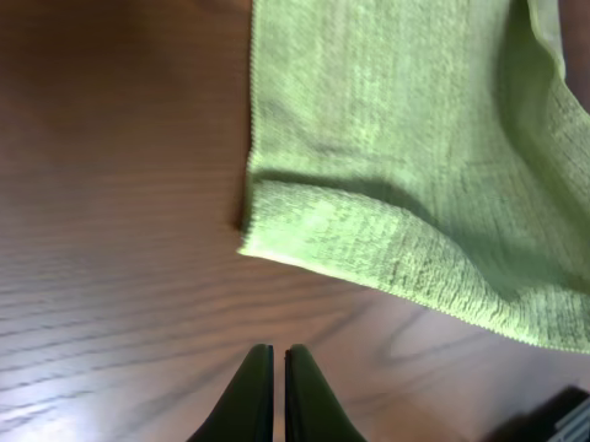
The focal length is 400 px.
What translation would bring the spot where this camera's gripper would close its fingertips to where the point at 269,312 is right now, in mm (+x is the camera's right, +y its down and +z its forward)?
(-10, 21, 144)

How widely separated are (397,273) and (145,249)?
13.7cm

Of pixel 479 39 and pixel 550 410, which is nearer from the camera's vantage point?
pixel 479 39

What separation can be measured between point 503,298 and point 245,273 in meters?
0.15

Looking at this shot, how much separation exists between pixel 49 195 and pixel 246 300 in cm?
11.4

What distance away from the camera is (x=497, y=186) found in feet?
0.98

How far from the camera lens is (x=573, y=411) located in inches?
18.78

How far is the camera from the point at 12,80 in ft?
0.49

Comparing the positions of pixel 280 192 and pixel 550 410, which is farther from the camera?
pixel 550 410

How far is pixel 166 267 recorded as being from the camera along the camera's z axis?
19.8 centimetres

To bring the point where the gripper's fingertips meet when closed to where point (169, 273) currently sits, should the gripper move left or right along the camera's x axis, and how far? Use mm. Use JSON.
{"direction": "left", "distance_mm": 58}

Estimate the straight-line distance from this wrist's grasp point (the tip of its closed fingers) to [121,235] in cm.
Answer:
11.9

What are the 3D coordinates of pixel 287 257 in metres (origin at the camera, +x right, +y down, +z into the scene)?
(-0.005, 0.019, 0.214)

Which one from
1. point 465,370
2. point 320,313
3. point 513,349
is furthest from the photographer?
point 513,349

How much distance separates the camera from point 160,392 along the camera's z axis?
0.21 m

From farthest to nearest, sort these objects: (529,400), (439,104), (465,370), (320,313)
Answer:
(529,400) > (465,370) > (439,104) > (320,313)

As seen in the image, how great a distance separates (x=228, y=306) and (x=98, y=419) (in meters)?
0.08

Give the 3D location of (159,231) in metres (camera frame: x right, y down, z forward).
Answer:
(-0.067, 0.005, 0.193)

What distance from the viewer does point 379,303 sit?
0.29 metres

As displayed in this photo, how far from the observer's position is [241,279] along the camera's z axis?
0.735ft

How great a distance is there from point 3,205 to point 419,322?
0.29 metres

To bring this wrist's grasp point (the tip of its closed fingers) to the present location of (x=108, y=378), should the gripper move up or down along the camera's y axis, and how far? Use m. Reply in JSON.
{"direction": "down", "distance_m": 0.043}

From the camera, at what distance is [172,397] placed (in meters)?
0.21

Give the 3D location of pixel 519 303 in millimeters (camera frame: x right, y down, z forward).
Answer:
(127, 47, 232)

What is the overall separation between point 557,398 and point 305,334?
438mm

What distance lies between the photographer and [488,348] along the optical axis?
0.40 meters

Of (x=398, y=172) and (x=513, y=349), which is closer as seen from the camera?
(x=398, y=172)
